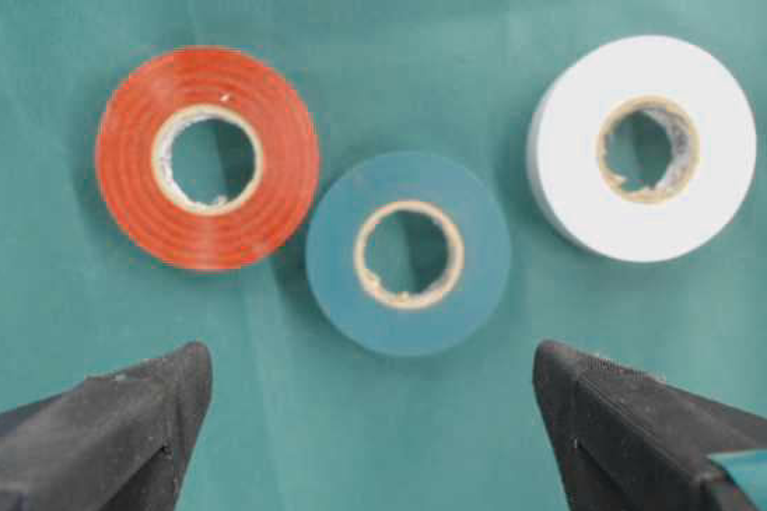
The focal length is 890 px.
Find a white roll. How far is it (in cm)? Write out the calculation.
Position in the image: (662, 77)
Edge pixels: (526, 149), (755, 149)
Apparent span = 755 − 526 = 229 px
True span ≈ 7.9 cm
Depth = focal length × true span / apparent span = 890 × 7.9 / 229 = 30.7 cm
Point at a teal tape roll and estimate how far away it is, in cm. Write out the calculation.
Position in the image: (426, 322)
Edge pixels: (307, 254), (510, 254)
Apparent span = 510 − 307 = 203 px
True span ≈ 7.0 cm
Depth = focal length × true span / apparent span = 890 × 7.0 / 203 = 30.7 cm
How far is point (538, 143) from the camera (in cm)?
30.7
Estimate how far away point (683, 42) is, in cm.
30.3
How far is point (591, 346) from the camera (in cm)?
33.4
